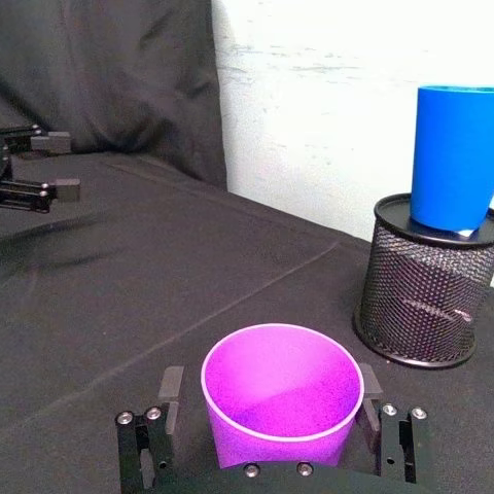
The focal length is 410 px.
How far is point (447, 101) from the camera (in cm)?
22.1
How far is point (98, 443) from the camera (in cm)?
22.3
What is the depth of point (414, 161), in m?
0.258
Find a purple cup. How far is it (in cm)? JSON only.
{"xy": [283, 388], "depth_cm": 17.0}
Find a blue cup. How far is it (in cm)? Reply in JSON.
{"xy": [468, 126], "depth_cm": 22.0}
